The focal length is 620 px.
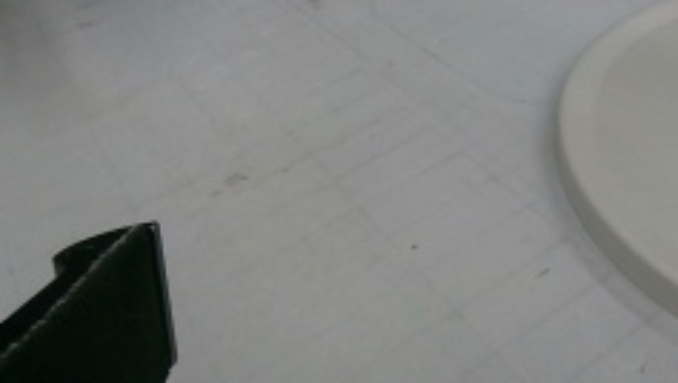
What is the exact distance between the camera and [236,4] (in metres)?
0.371

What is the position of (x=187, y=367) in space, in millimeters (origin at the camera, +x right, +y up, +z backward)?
(-46, -54, -194)

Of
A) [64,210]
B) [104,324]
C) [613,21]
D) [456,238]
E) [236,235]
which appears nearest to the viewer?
[104,324]

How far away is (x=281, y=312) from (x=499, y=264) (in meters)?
0.072

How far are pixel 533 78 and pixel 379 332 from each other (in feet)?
0.465

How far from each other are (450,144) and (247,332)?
10.8cm

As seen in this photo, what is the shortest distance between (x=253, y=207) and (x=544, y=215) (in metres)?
0.108

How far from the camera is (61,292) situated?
0.070 metres

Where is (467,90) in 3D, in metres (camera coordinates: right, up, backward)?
(0.057, 0.044, -0.271)

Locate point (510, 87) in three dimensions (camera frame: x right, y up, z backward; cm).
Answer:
(7.5, 4.5, -26.6)

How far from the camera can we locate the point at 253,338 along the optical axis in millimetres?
198

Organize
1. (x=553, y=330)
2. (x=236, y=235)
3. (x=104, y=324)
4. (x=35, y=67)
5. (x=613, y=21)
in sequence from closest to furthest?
(x=104, y=324)
(x=553, y=330)
(x=236, y=235)
(x=613, y=21)
(x=35, y=67)

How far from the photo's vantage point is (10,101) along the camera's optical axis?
33.4cm

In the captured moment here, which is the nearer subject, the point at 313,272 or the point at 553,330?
the point at 553,330

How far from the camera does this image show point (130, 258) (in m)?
0.082

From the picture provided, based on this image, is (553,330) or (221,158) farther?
(221,158)

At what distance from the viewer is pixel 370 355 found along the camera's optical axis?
0.184 meters

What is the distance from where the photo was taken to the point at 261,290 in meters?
0.211

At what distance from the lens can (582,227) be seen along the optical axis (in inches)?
8.02

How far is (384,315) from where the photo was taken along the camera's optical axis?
0.193 m

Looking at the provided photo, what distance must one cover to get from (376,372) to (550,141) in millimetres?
117

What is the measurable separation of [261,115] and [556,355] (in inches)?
6.66

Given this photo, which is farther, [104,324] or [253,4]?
[253,4]
